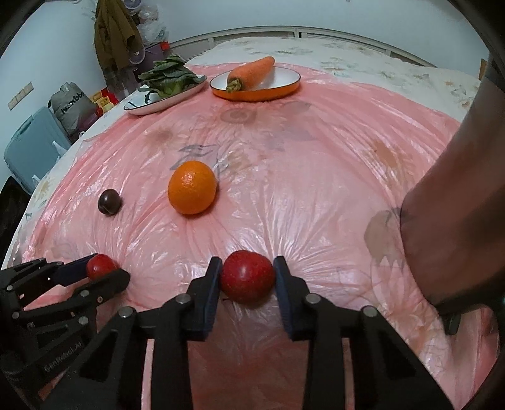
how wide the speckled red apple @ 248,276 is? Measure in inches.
Probably around 1.2 in.
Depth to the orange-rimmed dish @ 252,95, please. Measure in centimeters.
Estimated at 26.0 cm.
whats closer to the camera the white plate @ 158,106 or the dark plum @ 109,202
The dark plum is in front.
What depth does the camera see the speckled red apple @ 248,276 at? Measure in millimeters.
Maybe 99 mm.
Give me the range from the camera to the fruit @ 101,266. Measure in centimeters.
12.1 cm from the camera.
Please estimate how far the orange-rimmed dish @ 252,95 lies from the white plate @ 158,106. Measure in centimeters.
It's about 17.0 cm.
